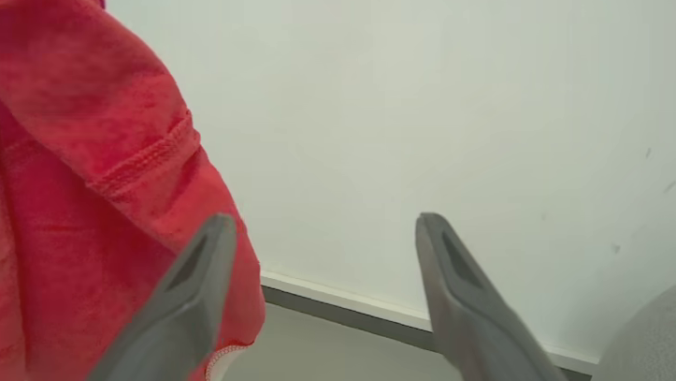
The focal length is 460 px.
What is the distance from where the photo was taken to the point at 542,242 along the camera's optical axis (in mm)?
570

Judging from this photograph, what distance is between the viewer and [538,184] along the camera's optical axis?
546 mm

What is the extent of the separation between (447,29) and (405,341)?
47.4cm

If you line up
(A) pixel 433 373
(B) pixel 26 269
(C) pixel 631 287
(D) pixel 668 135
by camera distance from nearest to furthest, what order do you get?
(B) pixel 26 269 < (D) pixel 668 135 < (C) pixel 631 287 < (A) pixel 433 373

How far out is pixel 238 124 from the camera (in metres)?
0.68

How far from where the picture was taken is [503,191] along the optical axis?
56.5 cm

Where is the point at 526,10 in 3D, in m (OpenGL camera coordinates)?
(0.200, 0.190, -0.483)

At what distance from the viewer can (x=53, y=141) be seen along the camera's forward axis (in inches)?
5.54

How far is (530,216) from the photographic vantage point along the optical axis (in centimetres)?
56.4

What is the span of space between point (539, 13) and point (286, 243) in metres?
0.48

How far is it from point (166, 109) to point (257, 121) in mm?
513

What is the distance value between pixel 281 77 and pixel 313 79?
1.89 inches

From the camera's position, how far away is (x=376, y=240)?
0.67 m

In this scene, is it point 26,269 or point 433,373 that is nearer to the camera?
point 26,269

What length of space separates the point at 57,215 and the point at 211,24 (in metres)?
0.54

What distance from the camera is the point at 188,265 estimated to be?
0.316ft

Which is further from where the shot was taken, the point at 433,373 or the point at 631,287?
the point at 433,373

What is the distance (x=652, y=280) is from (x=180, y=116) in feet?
1.93

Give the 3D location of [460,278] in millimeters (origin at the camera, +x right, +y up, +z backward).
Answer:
(24, -17, -88)

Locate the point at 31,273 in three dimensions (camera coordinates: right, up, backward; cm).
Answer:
(-11.4, -3.1, -16.5)

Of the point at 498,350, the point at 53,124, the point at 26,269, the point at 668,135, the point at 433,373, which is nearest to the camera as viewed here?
the point at 498,350

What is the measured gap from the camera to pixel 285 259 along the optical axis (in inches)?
29.66

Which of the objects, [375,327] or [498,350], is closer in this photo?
[498,350]
